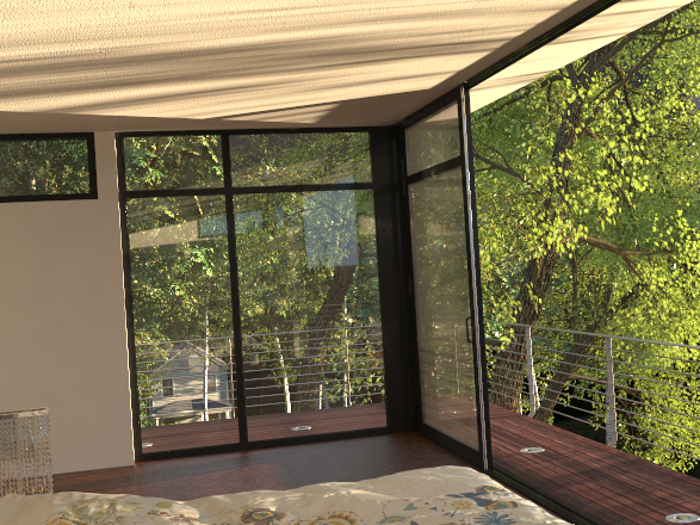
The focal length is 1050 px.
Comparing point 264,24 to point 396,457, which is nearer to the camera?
point 264,24

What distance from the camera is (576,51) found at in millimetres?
6351

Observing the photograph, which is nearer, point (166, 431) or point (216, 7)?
point (216, 7)

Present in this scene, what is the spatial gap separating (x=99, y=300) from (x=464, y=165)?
3.02m

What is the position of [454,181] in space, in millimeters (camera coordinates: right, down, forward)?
(702, -538, 7010)

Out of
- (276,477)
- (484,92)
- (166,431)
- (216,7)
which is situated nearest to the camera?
(216,7)

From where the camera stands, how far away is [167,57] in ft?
13.3

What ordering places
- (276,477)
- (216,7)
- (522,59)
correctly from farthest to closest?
1. (276,477)
2. (522,59)
3. (216,7)

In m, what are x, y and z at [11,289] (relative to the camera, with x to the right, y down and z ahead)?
(-2.41, 0.19, 7.97)

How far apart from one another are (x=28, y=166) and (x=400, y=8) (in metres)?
4.85

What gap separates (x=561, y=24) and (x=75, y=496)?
3076 mm

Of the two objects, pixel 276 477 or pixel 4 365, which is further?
pixel 4 365

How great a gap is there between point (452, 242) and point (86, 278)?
2776mm

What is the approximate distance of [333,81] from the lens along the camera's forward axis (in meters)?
5.51

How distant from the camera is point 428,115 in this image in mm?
7542

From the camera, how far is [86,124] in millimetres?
6459

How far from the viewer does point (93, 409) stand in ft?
26.4

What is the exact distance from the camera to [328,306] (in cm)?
848

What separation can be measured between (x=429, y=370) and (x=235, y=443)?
5.33 feet

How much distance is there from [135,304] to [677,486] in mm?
4312

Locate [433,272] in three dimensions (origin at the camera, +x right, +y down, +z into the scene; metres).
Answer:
(0.61, 0.07, 7.70)

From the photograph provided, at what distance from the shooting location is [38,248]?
801 cm

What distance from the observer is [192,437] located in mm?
8288
